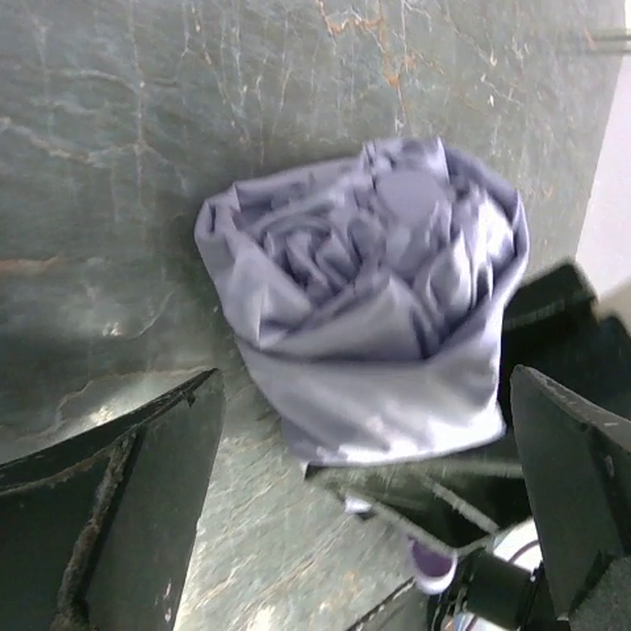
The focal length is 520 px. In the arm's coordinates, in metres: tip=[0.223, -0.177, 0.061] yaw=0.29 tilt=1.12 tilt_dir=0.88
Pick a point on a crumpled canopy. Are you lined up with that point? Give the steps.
Crumpled canopy: pixel (366, 295)
Where the gripper would land if it went straight down: (366, 385)
Error right in the image ≈ -0.018 m
Error up in the image ≈ 0.033 m
Image right, in the arm's axes = (cos(yaw), sin(yaw)) = (cos(0.29), sin(0.29)) = (0.958, 0.286)
Image up, in the arm's axes = (-sin(yaw), cos(yaw)) = (-0.286, 0.958)
Move = error right × image right + error up × image up = -0.018 × (0.958, 0.286) + 0.033 × (-0.286, 0.958) = (-0.027, 0.026) m
New position = tip + move = (0.223, -0.177) + (-0.027, 0.026) = (0.196, -0.151) m
Distance to move = √((-0.027)² + 0.026²) = 0.037 m
Lined up (within 0.02 m)? 0.037 ≥ 0.02, so no
